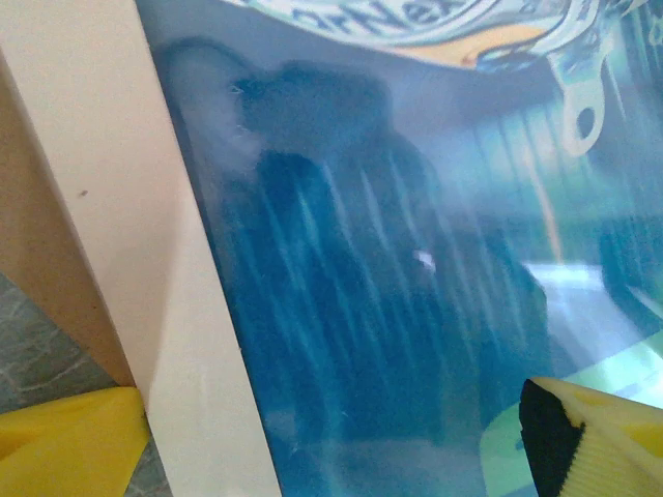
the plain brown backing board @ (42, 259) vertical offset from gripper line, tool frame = 33 mm up
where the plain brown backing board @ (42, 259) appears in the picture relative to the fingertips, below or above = above
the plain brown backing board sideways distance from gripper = 61 mm to the left
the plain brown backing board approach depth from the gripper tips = 6 mm
